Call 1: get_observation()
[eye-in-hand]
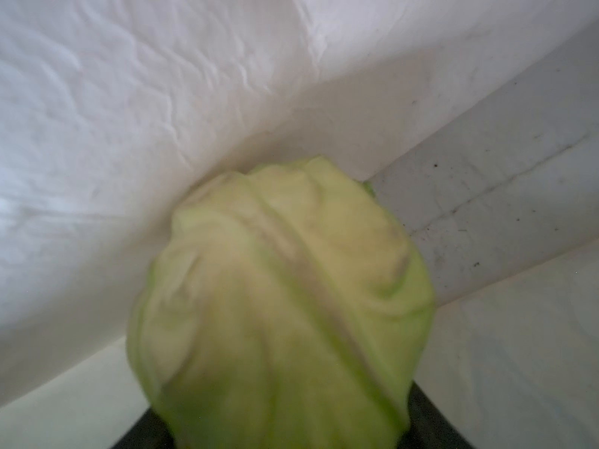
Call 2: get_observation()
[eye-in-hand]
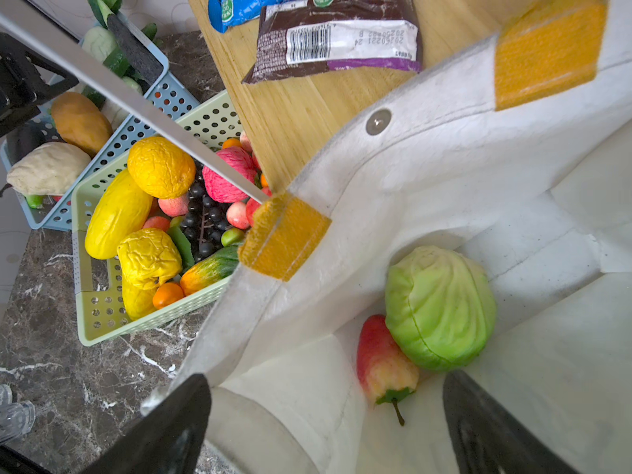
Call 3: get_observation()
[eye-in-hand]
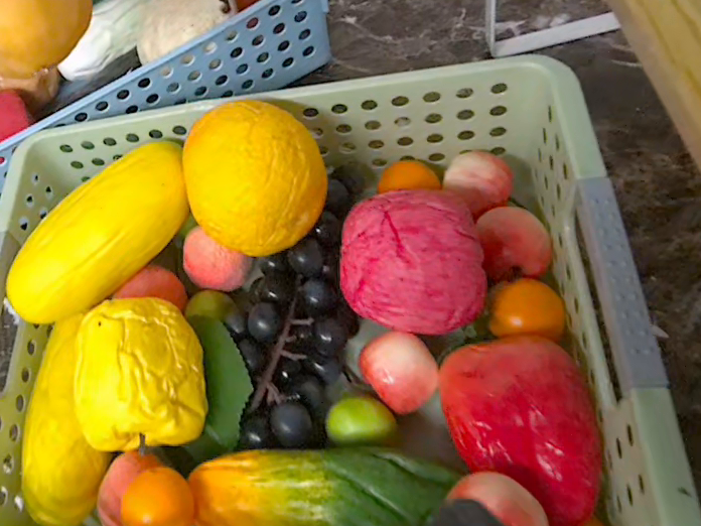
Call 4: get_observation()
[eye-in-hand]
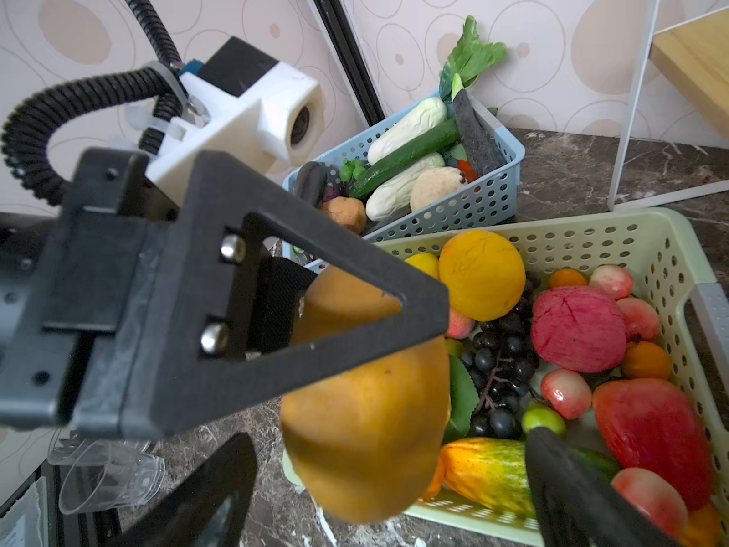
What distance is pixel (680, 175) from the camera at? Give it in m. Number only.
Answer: 0.299
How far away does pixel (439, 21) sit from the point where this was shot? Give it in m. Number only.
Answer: 0.437
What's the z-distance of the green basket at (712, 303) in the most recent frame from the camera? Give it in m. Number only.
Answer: 0.169
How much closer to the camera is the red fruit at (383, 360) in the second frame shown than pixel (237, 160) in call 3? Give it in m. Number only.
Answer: 0.071
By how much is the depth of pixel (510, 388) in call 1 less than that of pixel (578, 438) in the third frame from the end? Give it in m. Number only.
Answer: 0.045
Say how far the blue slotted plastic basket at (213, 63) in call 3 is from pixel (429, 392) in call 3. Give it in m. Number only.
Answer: 0.216
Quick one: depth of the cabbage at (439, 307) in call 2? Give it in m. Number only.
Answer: 0.198
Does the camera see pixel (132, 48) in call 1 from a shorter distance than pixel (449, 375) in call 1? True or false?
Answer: True.
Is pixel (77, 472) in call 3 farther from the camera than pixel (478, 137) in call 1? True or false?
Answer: True.
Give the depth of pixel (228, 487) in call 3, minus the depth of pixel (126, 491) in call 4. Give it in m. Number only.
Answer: -0.052
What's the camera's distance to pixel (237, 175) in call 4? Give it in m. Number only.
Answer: 0.085
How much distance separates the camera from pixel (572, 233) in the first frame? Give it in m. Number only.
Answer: 0.139
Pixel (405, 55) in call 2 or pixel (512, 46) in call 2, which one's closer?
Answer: pixel (512, 46) in call 2
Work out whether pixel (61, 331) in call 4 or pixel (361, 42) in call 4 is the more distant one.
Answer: pixel (361, 42) in call 4
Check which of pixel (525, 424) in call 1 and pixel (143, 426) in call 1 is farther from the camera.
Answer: pixel (525, 424) in call 1
